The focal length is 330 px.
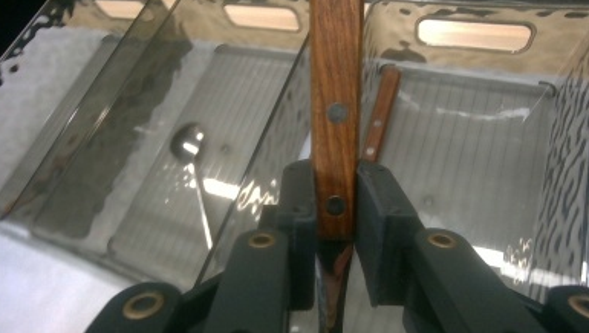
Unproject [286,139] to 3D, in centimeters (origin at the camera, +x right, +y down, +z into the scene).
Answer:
(-0.6, -2.2, 27.2)

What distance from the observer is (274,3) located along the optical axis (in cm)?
30.8

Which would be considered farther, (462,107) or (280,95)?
(462,107)

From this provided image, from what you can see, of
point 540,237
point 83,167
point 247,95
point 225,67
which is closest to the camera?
point 540,237

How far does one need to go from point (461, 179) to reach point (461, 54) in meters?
0.11

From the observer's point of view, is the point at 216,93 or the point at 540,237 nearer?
the point at 540,237

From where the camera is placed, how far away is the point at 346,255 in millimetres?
91

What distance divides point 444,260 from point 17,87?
1.584 ft

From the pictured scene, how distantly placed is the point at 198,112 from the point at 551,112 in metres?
0.33

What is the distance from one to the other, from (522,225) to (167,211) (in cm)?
29.7

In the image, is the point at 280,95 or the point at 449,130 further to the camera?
the point at 449,130

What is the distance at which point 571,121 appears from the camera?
0.22 meters

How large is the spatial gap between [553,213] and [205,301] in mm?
235

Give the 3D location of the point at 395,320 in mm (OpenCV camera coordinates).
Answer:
(71, 107, 230)

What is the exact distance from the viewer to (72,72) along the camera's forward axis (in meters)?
0.43

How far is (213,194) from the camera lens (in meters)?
0.31

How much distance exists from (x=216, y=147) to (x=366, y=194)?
272 millimetres

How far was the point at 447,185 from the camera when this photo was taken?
261mm

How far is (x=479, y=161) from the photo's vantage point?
263 millimetres

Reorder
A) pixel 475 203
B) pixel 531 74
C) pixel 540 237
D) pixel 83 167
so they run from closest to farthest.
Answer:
pixel 540 237, pixel 475 203, pixel 531 74, pixel 83 167

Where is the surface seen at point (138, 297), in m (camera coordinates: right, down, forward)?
(-0.027, 0.022, 0.058)

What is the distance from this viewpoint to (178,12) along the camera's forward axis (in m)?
0.34

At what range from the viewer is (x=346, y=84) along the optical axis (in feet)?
0.26
